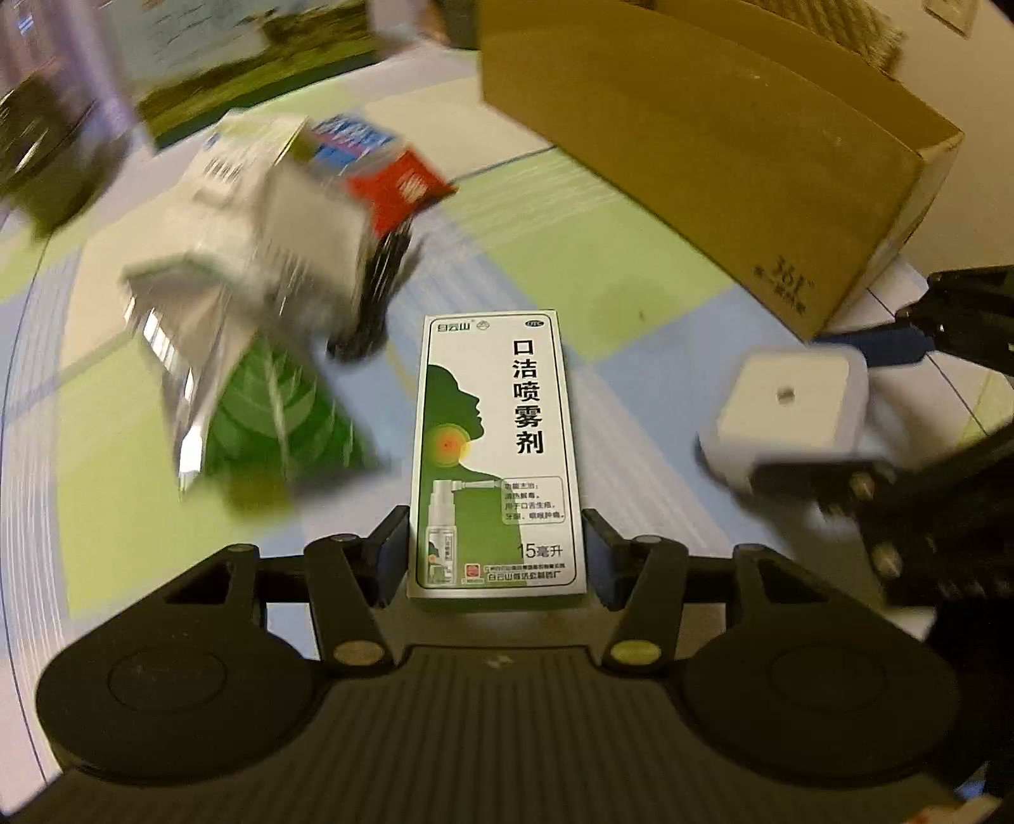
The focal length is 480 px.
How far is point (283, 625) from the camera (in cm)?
15.2
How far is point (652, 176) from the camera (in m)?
0.25
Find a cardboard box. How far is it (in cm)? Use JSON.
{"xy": [494, 519], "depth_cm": 14.3}
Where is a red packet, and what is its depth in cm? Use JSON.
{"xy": [403, 187], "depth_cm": 26.1}
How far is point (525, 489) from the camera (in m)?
0.15
